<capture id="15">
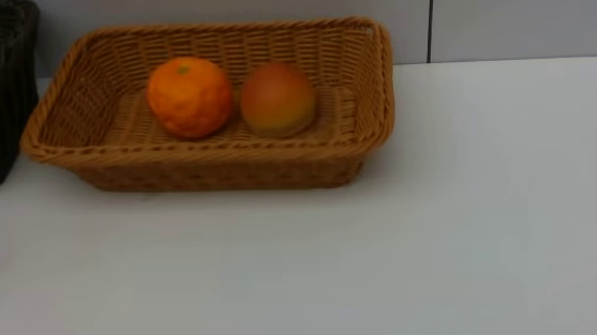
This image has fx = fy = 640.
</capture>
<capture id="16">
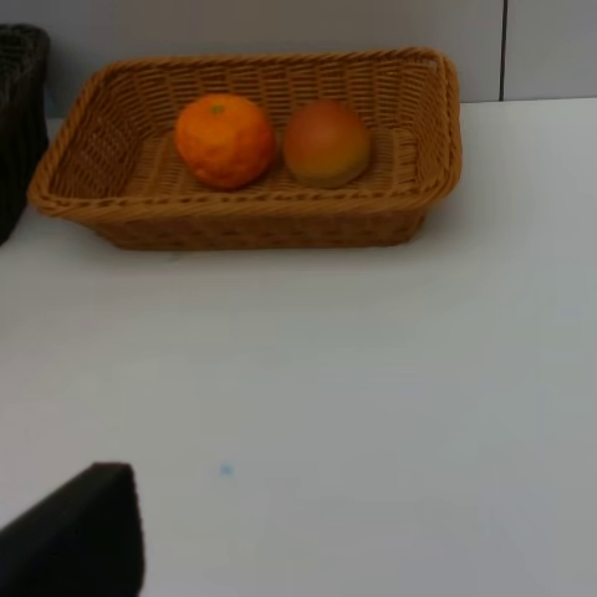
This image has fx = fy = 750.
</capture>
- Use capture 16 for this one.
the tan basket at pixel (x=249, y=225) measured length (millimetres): 300
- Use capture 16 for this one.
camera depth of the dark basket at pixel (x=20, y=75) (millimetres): 562
